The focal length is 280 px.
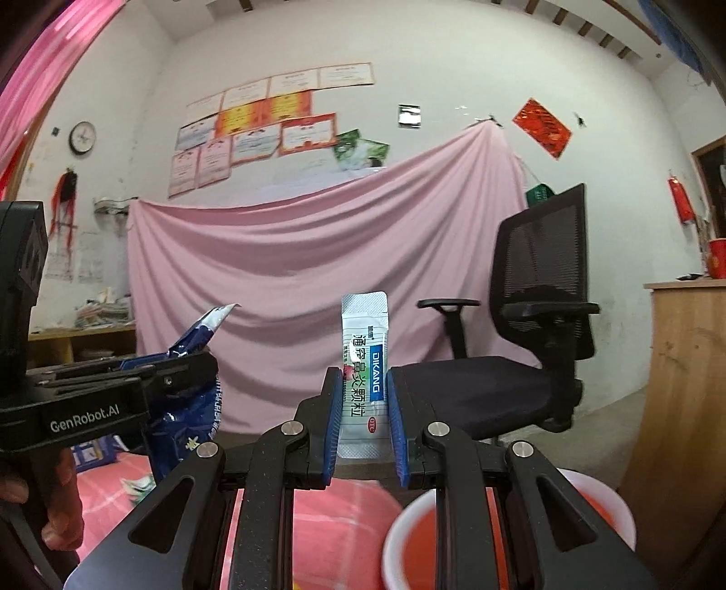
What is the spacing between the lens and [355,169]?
1.090 metres

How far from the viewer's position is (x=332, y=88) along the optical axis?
3.597 feet

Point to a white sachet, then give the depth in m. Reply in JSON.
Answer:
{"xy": [365, 363], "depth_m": 0.122}

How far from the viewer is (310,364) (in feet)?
3.356

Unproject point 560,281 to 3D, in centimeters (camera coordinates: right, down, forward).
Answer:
(50.2, -5.6, 56.7)

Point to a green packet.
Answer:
(141, 484)

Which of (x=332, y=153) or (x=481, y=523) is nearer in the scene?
(x=481, y=523)

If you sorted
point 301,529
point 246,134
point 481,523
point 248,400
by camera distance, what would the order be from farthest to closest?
point 246,134, point 248,400, point 301,529, point 481,523

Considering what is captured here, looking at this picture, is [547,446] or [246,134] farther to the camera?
[246,134]

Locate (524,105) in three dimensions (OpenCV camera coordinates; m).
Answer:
(0.907, -1.091, 1.046)

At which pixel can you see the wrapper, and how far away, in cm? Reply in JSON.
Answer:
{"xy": [191, 409], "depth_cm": 12.4}

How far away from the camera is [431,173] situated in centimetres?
103.6

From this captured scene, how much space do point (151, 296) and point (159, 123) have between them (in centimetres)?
117.1

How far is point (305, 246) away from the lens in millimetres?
1049

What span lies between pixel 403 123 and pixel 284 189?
0.623m

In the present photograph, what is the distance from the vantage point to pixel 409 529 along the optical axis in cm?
22.7

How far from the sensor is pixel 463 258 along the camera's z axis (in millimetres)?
1005

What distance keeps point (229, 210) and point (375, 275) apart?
0.679 metres

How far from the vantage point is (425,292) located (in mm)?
1036

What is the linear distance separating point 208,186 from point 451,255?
3.775 ft
